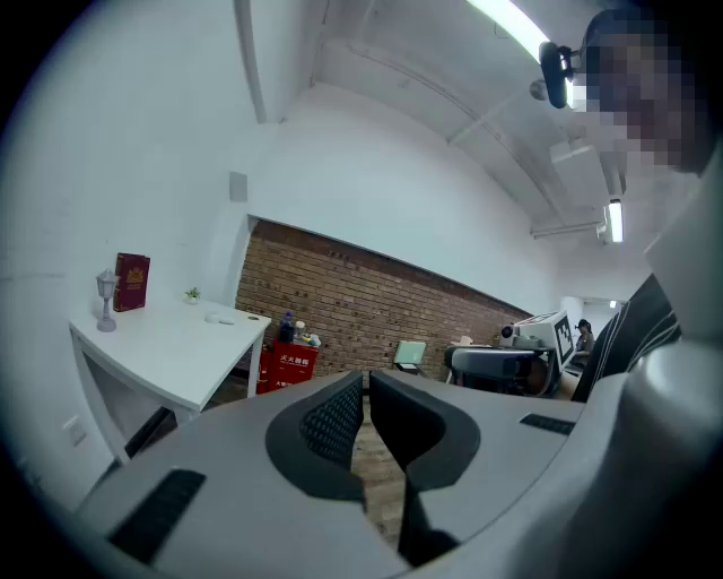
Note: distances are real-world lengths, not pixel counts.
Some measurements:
Straight-line distance, pixel (x=504, y=213) to pixel (x=368, y=150)?
2.13 m
Straight-line distance, pixel (x=289, y=282) to pixel (x=385, y=214)?
1.02 m
Straight-line distance, pixel (x=341, y=235) to pixel (x=318, y=316)?
0.72 m
